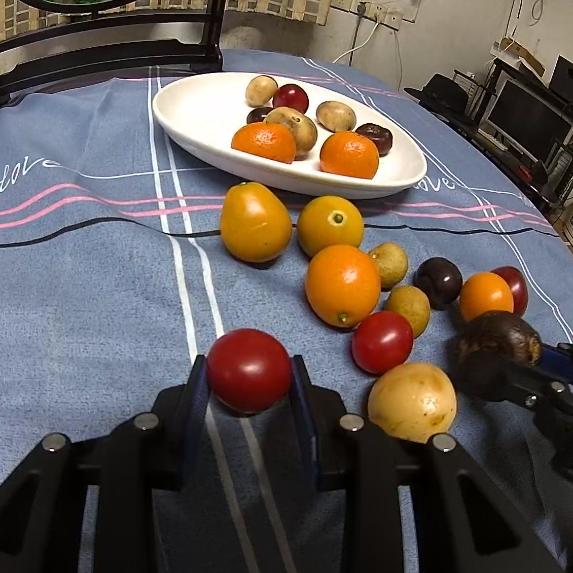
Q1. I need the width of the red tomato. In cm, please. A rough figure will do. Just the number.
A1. 3

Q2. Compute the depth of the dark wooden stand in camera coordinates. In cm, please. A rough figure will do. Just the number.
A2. 30

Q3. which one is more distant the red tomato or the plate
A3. plate

